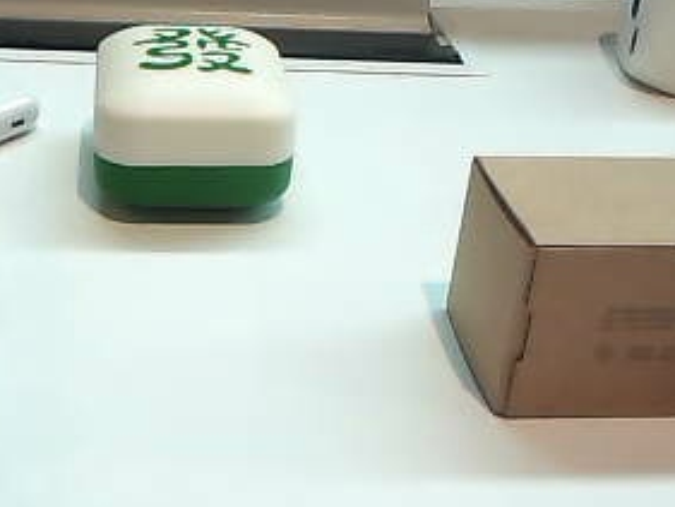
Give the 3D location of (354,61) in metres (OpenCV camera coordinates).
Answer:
(0.010, -0.114, 0.646)

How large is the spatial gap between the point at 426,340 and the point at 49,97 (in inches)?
10.36

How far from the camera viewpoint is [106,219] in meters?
0.46

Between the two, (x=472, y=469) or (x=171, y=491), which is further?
(x=472, y=469)

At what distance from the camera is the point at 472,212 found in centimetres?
40.0

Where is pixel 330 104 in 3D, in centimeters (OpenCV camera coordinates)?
(-0.4, -8.0, 58.8)

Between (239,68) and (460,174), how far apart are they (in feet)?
0.43

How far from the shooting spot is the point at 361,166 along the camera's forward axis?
529 millimetres

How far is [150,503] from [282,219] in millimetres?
177

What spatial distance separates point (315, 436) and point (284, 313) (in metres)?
0.07

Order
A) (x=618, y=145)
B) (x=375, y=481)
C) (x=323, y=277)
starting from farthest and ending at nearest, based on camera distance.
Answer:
(x=618, y=145) → (x=323, y=277) → (x=375, y=481)

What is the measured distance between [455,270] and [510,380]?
59mm

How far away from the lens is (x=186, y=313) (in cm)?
41.1

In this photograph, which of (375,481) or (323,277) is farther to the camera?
(323,277)

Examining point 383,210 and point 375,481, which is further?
point 383,210

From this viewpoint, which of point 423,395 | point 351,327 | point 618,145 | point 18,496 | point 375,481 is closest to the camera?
point 18,496

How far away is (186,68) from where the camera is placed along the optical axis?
45.3 centimetres

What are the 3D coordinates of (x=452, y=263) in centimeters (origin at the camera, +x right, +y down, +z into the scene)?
(4.7, 0.4, 46.3)

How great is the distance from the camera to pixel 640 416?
0.39 meters

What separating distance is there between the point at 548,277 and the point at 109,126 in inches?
7.48

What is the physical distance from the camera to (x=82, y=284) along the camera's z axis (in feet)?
1.37

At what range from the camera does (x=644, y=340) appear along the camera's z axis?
0.37m

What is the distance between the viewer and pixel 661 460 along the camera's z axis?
14.70 inches
